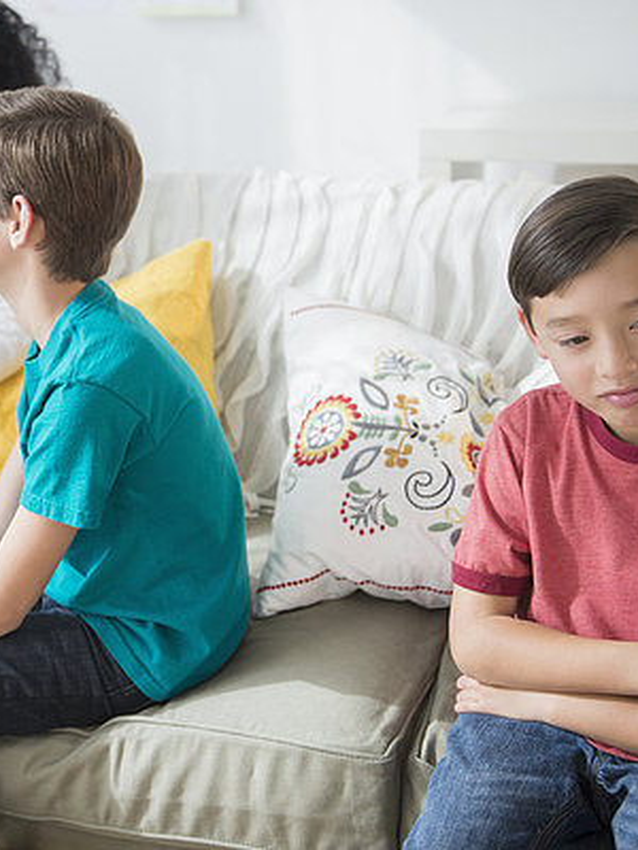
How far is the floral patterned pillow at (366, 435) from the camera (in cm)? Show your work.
Edges: (300, 292), (300, 609)
Real span ≈ 36.9 cm
Apparent span = 609 - 292 = 317 px
Focal length ≈ 1220 px
Distance = focal length × real span / apparent span = 1220 × 36.9 / 317 = 142.0 cm
